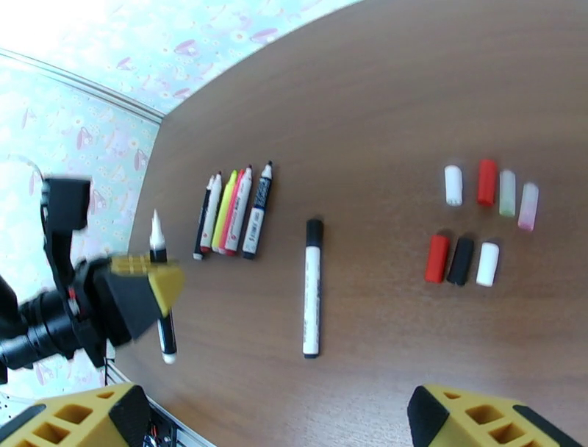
Query: Splitting the picture with one vertical line so the black cap at x=315, y=226 and the red cap at x=489, y=170 land on different sides, which side gets the black cap at x=315, y=226: left or right? Format: JSON
Result: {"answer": "left"}
Query: Are both of these false from the camera's view: 'the red cap at x=489, y=170 is left of the gripper' and 'the gripper is right of the red cap at x=489, y=170'? Format: JSON
Result: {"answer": "yes"}
Query: Which of the black cap at x=315, y=226 or the red cap at x=489, y=170 would a ball rolled straight from the camera at constant speed take longer to hit, if aimed at each in turn? Format: JSON
Result: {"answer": "the black cap"}
